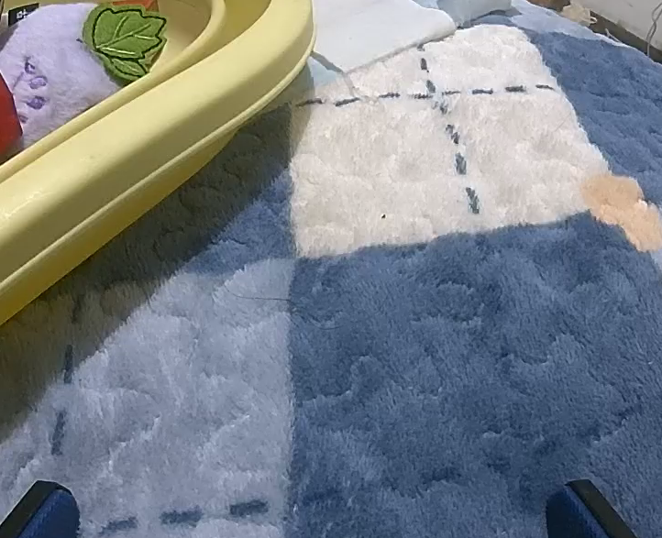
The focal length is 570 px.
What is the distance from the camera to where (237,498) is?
10.1 centimetres

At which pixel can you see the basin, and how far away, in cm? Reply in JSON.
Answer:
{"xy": [87, 193], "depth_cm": 10.4}

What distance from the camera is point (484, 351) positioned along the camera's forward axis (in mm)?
126

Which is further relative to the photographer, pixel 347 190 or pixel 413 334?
pixel 347 190

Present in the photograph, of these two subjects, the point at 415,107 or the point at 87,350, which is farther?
the point at 415,107

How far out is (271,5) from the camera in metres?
0.16

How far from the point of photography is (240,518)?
0.322 feet

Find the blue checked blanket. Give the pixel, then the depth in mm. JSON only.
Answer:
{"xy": [489, 341], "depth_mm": 127}

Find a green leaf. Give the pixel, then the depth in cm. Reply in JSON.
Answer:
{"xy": [123, 38], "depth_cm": 15.0}

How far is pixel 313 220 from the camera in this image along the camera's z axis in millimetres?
149

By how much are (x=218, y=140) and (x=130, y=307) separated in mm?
44

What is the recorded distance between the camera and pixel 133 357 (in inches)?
4.68

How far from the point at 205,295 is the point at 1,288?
0.05 metres

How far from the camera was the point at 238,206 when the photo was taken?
0.495 ft

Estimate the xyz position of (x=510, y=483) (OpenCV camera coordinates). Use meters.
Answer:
(0.037, 0.043, 0.106)

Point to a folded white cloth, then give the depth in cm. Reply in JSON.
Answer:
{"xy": [381, 11], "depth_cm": 23.7}

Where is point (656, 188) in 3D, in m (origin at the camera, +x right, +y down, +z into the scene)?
(0.109, -0.029, 0.167)

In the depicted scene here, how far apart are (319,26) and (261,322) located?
0.492 feet

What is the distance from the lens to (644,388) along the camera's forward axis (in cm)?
11.8

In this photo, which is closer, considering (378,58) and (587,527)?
(587,527)

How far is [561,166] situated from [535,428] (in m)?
0.09
